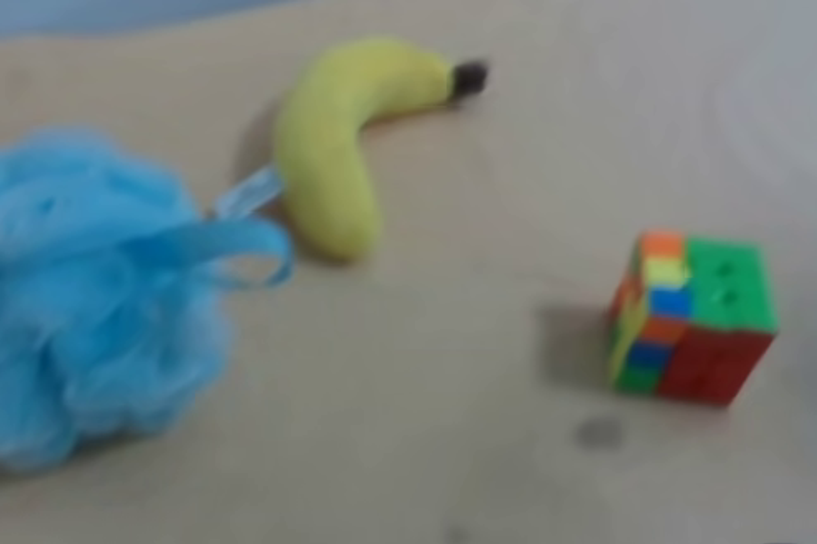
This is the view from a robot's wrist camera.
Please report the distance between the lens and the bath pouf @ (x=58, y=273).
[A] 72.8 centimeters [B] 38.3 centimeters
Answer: [B]
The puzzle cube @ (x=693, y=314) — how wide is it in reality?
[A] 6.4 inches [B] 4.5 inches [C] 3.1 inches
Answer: [C]
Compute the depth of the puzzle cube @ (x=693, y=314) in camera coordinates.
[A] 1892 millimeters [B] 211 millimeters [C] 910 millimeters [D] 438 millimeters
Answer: [D]
